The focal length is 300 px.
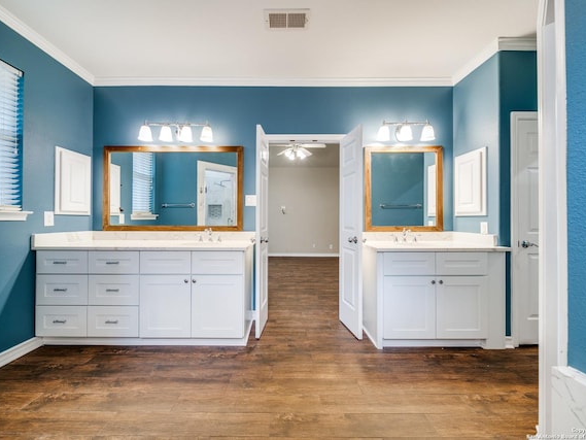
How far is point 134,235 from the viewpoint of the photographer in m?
3.15

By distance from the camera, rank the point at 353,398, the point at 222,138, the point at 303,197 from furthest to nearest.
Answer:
the point at 303,197, the point at 222,138, the point at 353,398

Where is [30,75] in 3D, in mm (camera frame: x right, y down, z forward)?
(-2107, -1157, 2388)

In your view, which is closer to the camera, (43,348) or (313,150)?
(43,348)

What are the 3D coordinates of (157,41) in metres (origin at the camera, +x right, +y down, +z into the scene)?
(-1.13, -1.49, 2.51)

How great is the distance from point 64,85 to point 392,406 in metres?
3.66

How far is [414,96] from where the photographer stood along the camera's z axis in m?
3.23

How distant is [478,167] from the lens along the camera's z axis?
2830mm

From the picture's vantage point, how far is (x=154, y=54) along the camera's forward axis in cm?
270

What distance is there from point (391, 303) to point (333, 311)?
1085 millimetres

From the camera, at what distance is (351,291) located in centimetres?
291

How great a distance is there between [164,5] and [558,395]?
275cm

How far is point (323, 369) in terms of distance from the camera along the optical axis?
218cm

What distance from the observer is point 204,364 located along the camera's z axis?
2.23 meters

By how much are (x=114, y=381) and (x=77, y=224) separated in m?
1.68

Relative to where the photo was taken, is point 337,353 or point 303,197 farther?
point 303,197

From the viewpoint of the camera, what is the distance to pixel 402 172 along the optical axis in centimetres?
327

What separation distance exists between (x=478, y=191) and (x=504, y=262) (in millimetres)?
669

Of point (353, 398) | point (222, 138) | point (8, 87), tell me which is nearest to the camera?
point (353, 398)

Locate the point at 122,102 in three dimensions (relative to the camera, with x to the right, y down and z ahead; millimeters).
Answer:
(-1789, -1228, 3139)

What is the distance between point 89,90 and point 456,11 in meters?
3.38

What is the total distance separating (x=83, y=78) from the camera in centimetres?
298

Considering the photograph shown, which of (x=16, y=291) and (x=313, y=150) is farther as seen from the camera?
(x=313, y=150)
